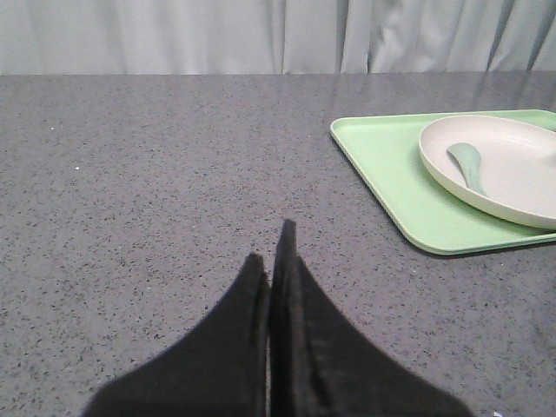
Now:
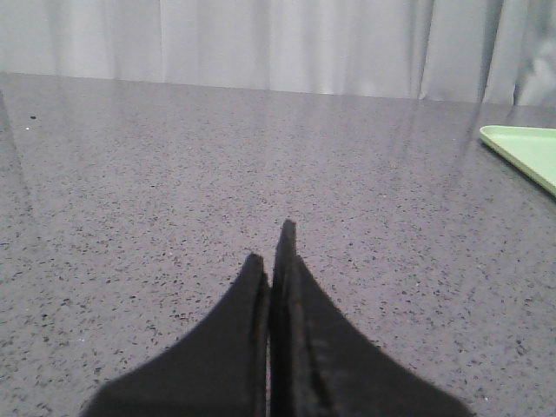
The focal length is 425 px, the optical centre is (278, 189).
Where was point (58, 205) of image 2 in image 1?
out of view
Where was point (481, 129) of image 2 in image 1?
[331, 125]
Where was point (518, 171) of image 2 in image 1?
[357, 175]
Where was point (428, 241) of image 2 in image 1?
hidden
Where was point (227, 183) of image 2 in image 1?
[80, 240]
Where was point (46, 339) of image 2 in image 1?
out of view
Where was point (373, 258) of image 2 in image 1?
hidden
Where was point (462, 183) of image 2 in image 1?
[308, 200]
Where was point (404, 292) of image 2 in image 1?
hidden
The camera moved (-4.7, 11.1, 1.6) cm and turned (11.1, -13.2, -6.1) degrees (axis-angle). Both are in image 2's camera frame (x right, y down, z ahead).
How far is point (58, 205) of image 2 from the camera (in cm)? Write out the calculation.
Match in image 1: out of view, so can't triangulate
Depth by eye ≈ 32.4 cm
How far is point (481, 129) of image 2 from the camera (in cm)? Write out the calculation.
Match in image 1: (331, 125)
Lens distortion: small
Corrected for the turn = (331, 125) rotated by (-11.1, 13.2, 6.1) degrees = (437, 218)
Shift in y = 218 - 129 = 89 px
Pixels from centre = 218 - 189 = 29 px
Depth = (focal length * move down - pixels from centre * move ahead) / shift = (425 * 11.1 - 29 * 1.6) / 89 = (4717.5 - 46.4) / 89 = 4671.1 / 89 = 52.5 cm
